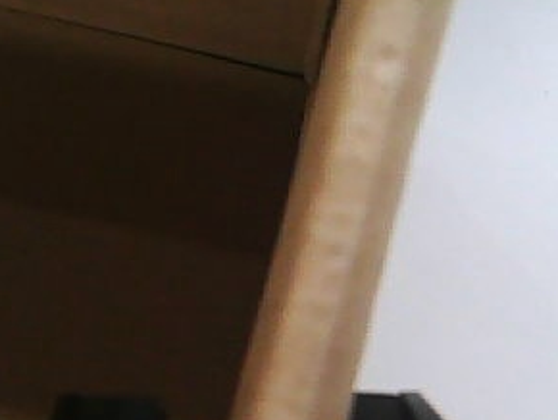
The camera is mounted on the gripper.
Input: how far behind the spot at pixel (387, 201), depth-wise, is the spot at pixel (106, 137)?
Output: 26.0 centimeters.
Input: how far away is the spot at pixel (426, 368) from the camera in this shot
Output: 33.4 centimeters.
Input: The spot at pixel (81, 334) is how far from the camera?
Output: 32.5 centimeters.
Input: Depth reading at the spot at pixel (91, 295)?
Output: 32.8 centimeters.
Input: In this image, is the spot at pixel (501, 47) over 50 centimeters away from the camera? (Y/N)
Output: N.
